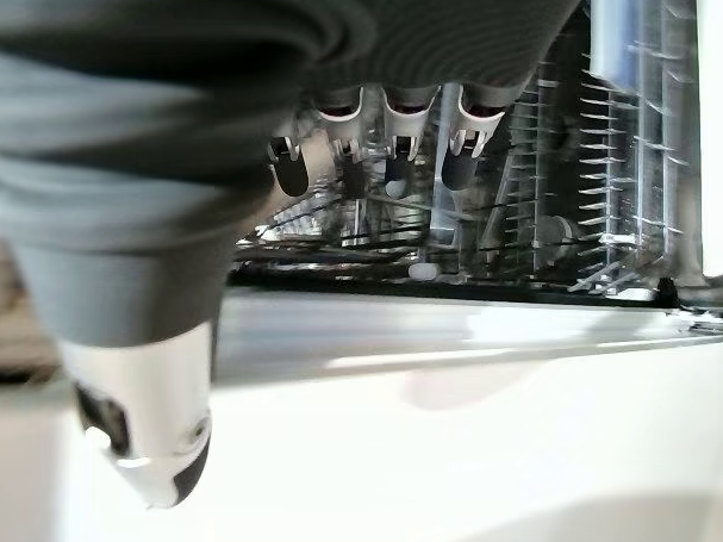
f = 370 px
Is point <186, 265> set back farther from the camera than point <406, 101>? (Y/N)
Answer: N.
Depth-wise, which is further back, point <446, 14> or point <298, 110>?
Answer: Point <298, 110>.
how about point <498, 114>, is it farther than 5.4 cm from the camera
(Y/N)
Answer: Y.
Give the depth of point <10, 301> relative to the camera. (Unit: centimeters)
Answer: Roughly 13.8 cm.
